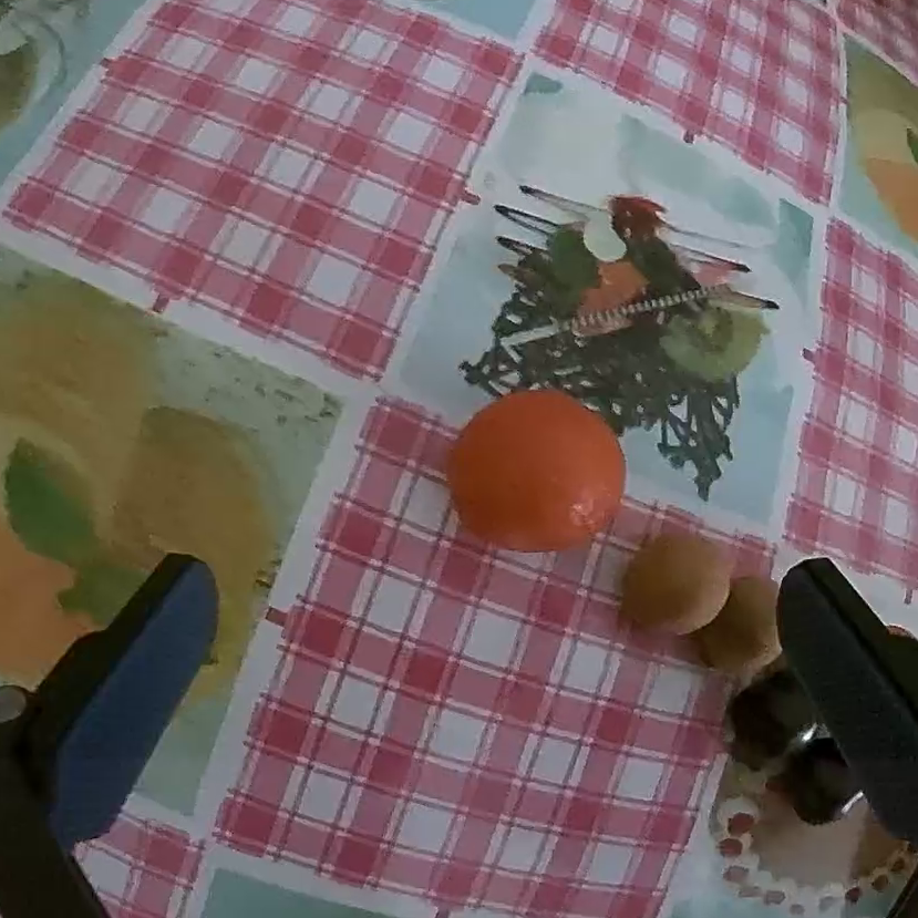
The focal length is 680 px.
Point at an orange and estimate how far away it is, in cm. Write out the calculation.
Position in the image: (534, 472)
Edges: (447, 470), (625, 470)
Size in pixels = 625 − 447 = 178 px
Real size ≈ 3.8 cm
Depth = focal length × real size ÷ size in pixels = 680 × 3.8 ÷ 178 = 14.5 cm
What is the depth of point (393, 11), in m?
0.20
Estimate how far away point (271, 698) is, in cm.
13.9
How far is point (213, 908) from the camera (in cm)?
11.6
